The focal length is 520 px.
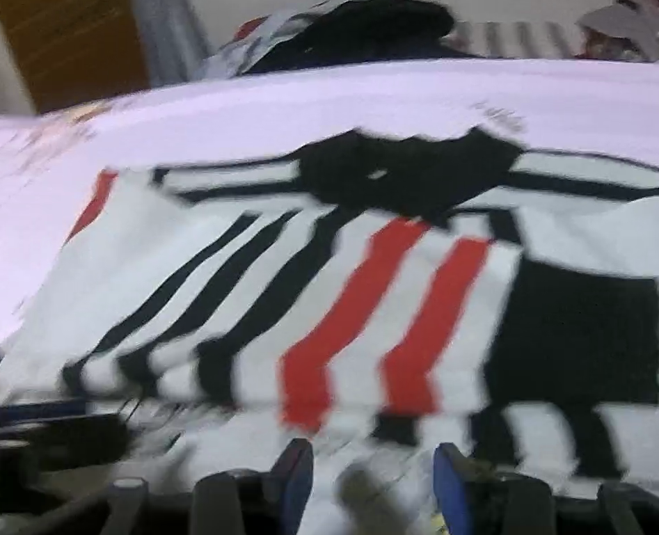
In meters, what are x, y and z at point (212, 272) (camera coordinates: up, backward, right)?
(-0.002, -0.280, -0.064)

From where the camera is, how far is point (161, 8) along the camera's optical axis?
1763 millimetres

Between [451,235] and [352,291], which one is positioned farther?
[451,235]

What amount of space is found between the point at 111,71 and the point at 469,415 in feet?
7.859

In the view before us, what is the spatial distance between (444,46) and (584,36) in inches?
18.11

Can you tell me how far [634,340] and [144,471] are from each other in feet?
0.730

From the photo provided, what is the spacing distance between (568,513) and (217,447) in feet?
0.534

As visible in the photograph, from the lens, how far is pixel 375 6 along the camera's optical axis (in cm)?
123.3

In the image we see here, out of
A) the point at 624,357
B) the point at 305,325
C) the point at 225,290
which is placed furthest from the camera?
the point at 225,290

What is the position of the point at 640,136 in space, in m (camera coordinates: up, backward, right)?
(0.107, -0.335, 0.232)

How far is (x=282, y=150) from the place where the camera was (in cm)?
41.4

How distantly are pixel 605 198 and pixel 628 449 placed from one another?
17.1 centimetres

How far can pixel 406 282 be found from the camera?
245 mm

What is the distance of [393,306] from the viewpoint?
0.777 feet

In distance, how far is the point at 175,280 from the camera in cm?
28.7

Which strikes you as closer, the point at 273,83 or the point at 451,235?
the point at 451,235

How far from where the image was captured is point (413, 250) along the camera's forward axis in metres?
0.260

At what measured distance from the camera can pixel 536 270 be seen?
240 mm

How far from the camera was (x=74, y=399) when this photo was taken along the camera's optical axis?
0.234m

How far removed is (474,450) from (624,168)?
0.753 ft

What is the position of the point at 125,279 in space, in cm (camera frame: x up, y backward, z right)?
(-0.5, -31.3, -13.0)

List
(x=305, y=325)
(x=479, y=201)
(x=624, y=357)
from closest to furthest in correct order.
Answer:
(x=624, y=357) → (x=305, y=325) → (x=479, y=201)

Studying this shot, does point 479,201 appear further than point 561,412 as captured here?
Yes
